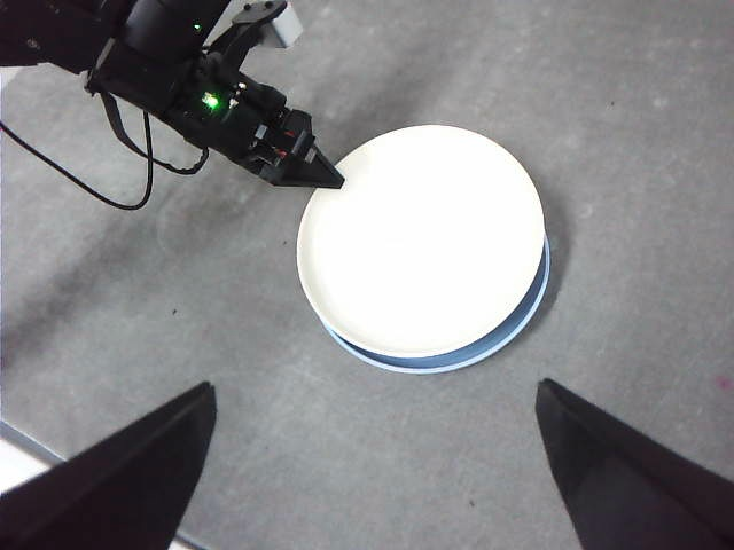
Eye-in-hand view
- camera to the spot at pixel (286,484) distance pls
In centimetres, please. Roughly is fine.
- The depth is 39 centimetres.
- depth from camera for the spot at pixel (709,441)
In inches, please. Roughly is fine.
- Roughly 14 inches.
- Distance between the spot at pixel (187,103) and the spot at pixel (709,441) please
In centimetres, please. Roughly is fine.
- About 42 centimetres apart.
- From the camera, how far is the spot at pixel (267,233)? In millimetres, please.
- The spot at pixel (267,233) sits about 504 millimetres away.
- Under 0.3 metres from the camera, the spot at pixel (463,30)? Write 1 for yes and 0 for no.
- 0
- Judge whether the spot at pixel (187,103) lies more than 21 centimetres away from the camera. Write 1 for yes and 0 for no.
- 1
